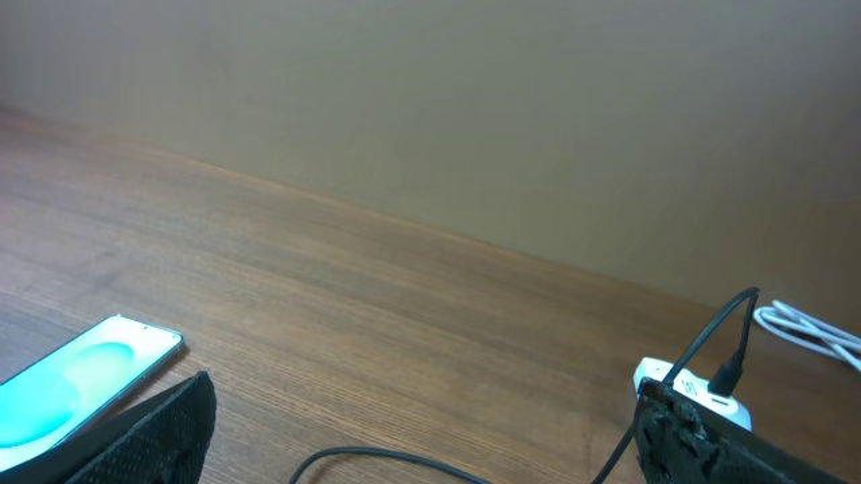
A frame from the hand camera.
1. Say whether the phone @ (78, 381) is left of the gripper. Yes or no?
Yes
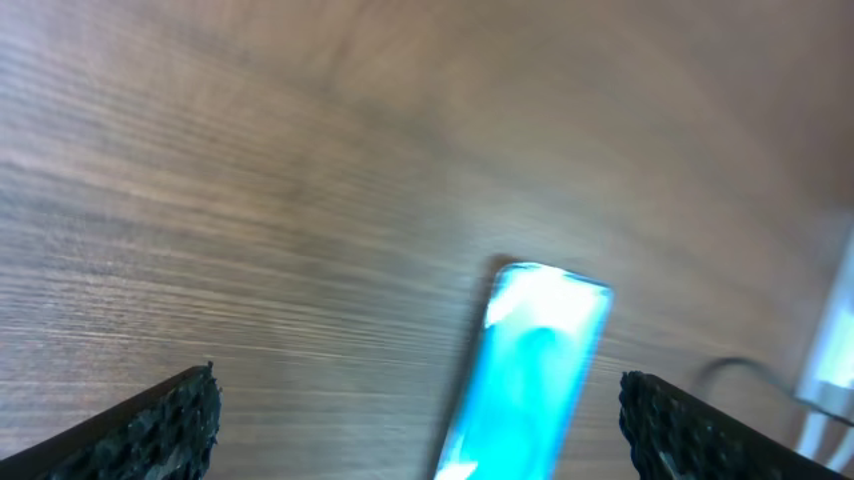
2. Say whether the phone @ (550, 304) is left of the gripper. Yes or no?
No
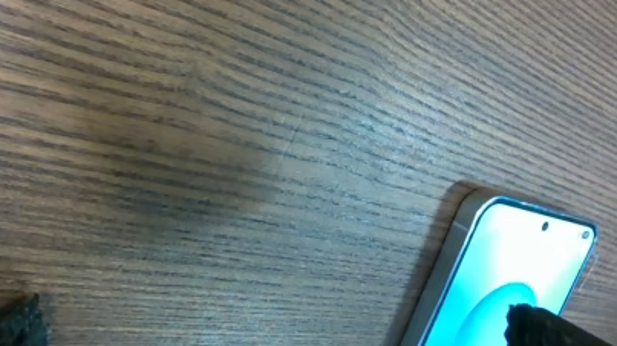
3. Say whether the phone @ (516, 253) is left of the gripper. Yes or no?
No
